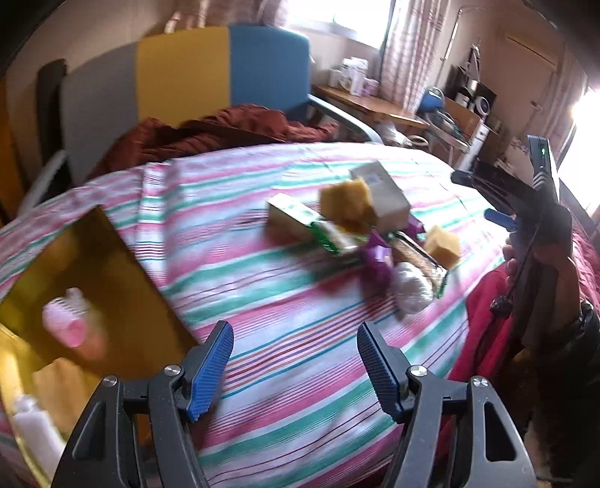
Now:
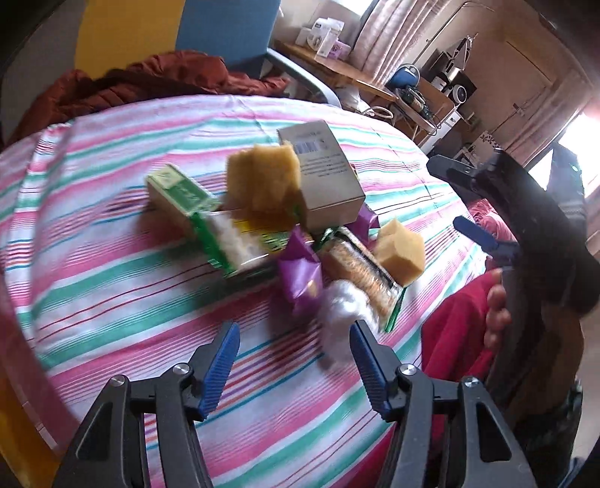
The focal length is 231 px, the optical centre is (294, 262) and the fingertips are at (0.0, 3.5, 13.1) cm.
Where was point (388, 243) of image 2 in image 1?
[432, 239]
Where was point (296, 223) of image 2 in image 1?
[370, 227]
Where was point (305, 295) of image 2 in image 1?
[384, 268]
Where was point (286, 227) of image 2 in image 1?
[364, 231]
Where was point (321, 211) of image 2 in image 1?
[385, 219]
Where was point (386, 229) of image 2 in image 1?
[430, 232]
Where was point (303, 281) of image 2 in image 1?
[382, 259]
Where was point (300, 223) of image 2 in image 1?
[374, 226]
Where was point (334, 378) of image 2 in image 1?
[406, 325]
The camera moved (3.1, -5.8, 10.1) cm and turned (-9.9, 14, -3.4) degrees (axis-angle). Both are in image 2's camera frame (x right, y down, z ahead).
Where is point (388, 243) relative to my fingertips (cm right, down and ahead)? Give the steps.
In image 1: (432, 239)
Lens distortion: large, but it mostly cancels out here
With the camera's turn undone = (432, 239) rotated by (9.9, -14, 3.4) degrees = (369, 208)
Disparity in y = 208 − 243 = -35 px
Pixels from centre = 208 − 262 = -54 px
Depth = (focal length × move down − pixels from centre × move ahead) ÷ disparity = (231 × (-5.8) − (-54) × 10.1) ÷ (-35) = (-1339.8 − (-545.4)) ÷ (-35) = -794.4 ÷ (-35) = 22.7 cm
Right of the camera ≈ 9.8 cm
Down from the camera ≈ -2.0 cm
Offset = (right, down, depth) − fingertips = (9.8, -2.0, 22.7) − (0.0, 3.5, 13.1) = (9.8, -5.5, 9.6) cm
Between the fingers? no
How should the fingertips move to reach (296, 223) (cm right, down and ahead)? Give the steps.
In image 1: (370, 227)
Lens distortion: small
With the camera's turn undone = (370, 227) rotated by (9.9, -14, 3.4) degrees = (316, 190)
Disparity in y = 190 − 223 = -33 px
Pixels from centre = 190 − 262 = -72 px
Depth = (focal length × move down − pixels from centre × move ahead) ÷ disparity = (231 × (-5.8) − (-72) × 10.1) ÷ (-33) = (-1339.8 − (-727.2)) ÷ (-33) = -612.6 ÷ (-33) = 18.6 cm
Right of the camera = (x − centre x) × depth ÷ focal length = (296 − 294) × 18.6 ÷ 231 = 0.2 cm
Down from the camera = (y − centre y) × depth ÷ focal length = (223 − 262) × 18.6 ÷ 231 = -3.1 cm
Offset = (right, down, depth) − fingertips = (0.2, -3.1, 18.6) − (0.0, 3.5, 13.1) = (0.2, -6.6, 5.5) cm
Between the fingers? no
